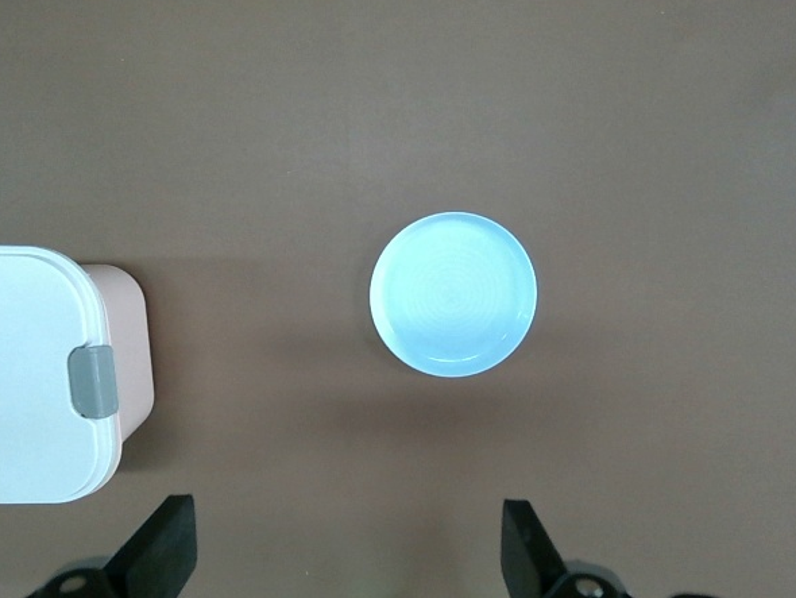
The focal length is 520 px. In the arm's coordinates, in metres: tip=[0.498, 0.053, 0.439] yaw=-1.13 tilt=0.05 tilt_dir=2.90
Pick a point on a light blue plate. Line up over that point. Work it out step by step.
Light blue plate: pixel (455, 285)
Spot straight below the gripper: (387, 314)
Offset right in the picture: about 0.077 m
Offset up in the picture: about 0.031 m
Picture right, in the arm's axes = (cos(yaw), sin(yaw)) = (cos(-1.13), sin(-1.13)) = (0.427, -0.904)
Picture up, in the arm's axes = (-sin(yaw), cos(yaw)) = (0.904, 0.427)
Move = offset right * picture right + offset up * picture up = 0.077 * (0.427, -0.904) + 0.031 * (0.904, 0.427) = (0.061, -0.056) m
Goal = tip + move = (0.498, 0.053) + (0.061, -0.056) = (0.559, -0.003) m
Length of the move = sqrt(0.061^2 + (-0.056)^2) = 0.083 m
Already lined up (within 0.02 m)? 0.083 >= 0.02, so no
